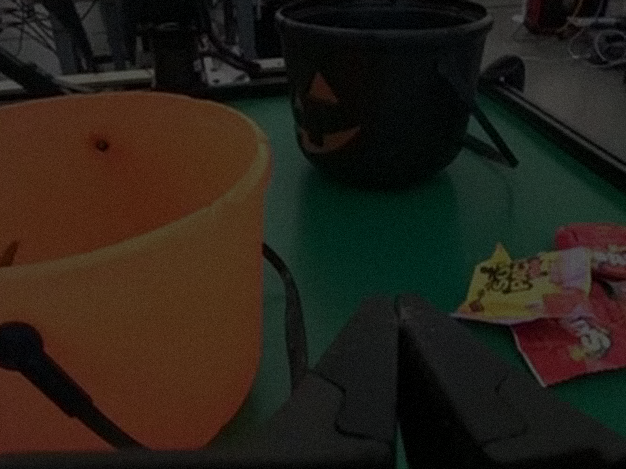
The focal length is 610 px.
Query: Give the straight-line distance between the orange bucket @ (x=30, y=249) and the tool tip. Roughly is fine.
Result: 29 cm
